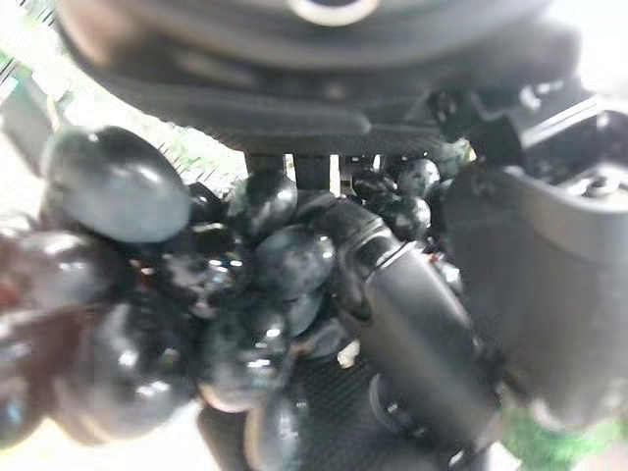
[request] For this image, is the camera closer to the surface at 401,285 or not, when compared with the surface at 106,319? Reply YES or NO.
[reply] NO.
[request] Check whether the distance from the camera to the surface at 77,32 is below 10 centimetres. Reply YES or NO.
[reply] YES.
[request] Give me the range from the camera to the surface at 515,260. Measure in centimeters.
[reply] 6.7 centimetres.
